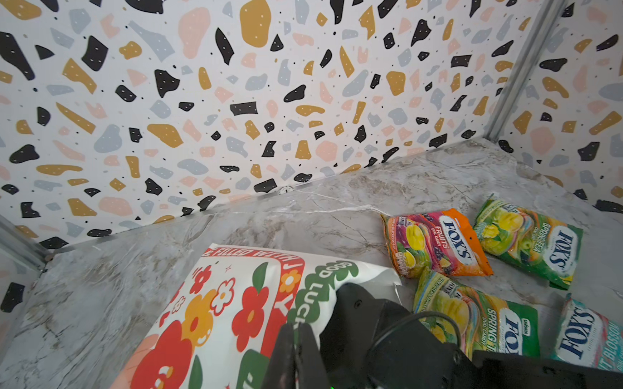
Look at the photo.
1. Of the two, pixel (415, 115) and pixel (130, 114), which is closest to the camera?
For pixel (415, 115) versus pixel (130, 114), closer to the camera is pixel (130, 114).
2. What distance is pixel (341, 12) from the camera at (meters)?
Measured from the camera, pixel (341, 12) is 0.445 m away.
3. For this image, determine the depth of pixel (26, 377). In meters, please.
Relative to the camera, pixel (26, 377) sits at a depth of 0.335 m.
4. How far back from the lens is pixel (128, 251) (meters)?
The distance from the camera to pixel (128, 251) is 0.492 m.
5. What's farther from the viewpoint: pixel (490, 30) or pixel (352, 22)?
Between pixel (490, 30) and pixel (352, 22), the object deeper in the scene is pixel (490, 30).
